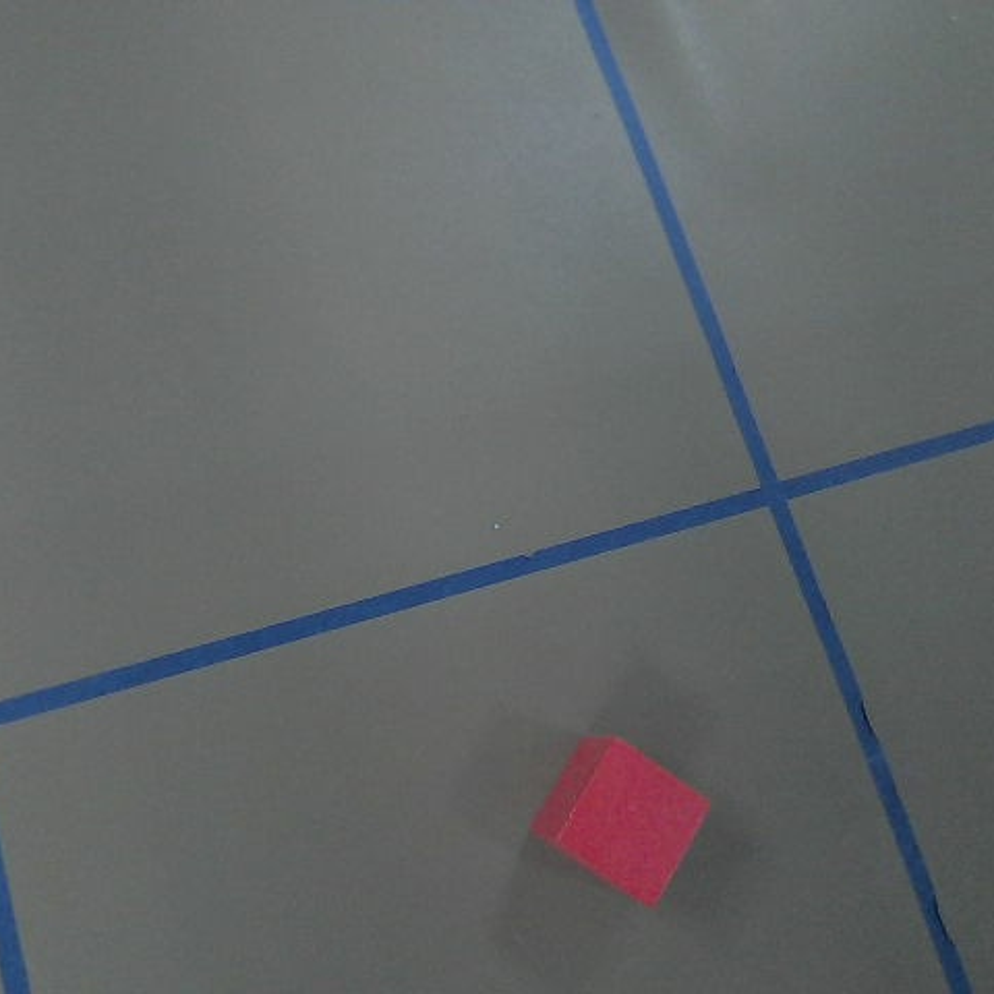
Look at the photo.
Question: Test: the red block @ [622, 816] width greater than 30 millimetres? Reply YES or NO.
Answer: YES

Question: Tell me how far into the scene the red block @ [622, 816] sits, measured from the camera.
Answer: around 398 millimetres

